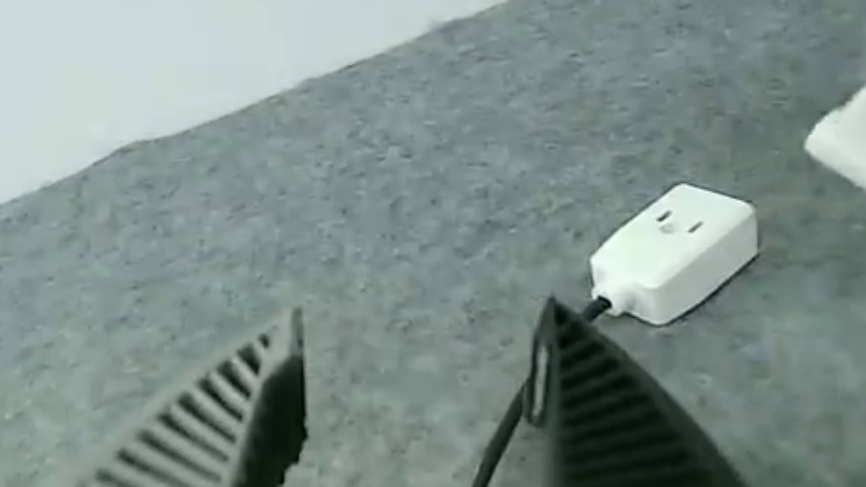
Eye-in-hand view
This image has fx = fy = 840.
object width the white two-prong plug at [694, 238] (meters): 0.032
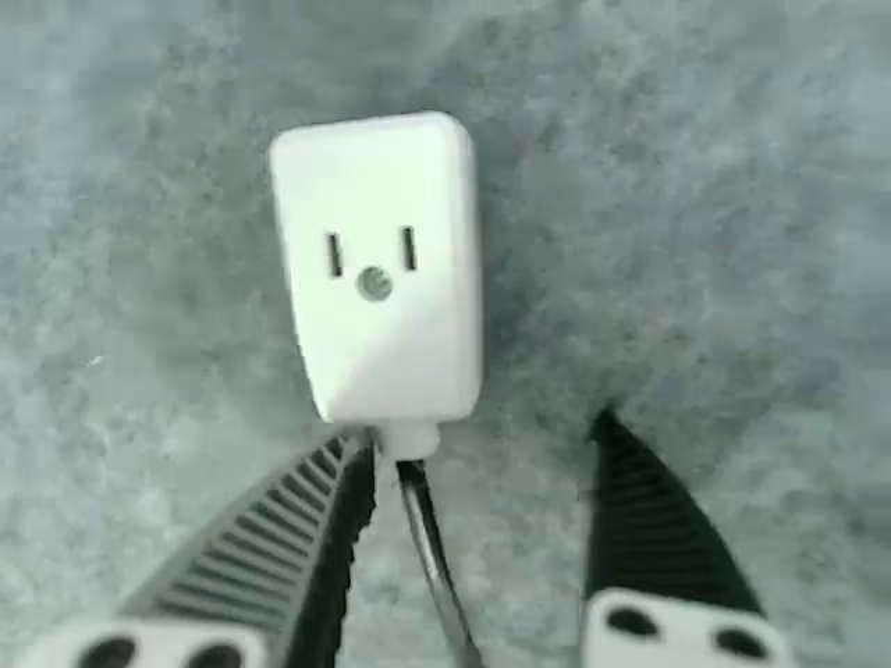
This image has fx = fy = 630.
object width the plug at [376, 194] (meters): 0.031
